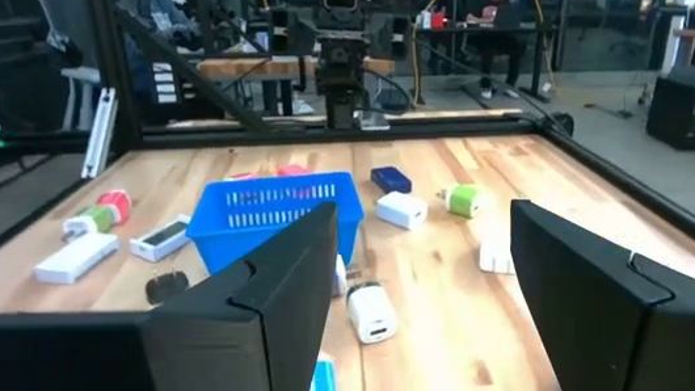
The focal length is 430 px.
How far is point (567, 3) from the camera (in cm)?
463.5
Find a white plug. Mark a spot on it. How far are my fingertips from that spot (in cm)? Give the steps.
Where the fingertips would meet: pixel (434, 223), depth ≈ 10.9 cm
White plug: pixel (401, 209), depth ≈ 47.5 cm
Ahead = object depth - fingertip depth = 47.5 - 10.9 = 36.6 cm
Right of the fingertips ≈ -0.1 cm
Down from the fingertips ≈ 4.7 cm
Straight-line distance = √(ahead² + right² + down²) = √(36.6² + (-0.1)² + 4.7²) = 36.9 cm
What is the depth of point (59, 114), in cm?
77.2
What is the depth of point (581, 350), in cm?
7.5
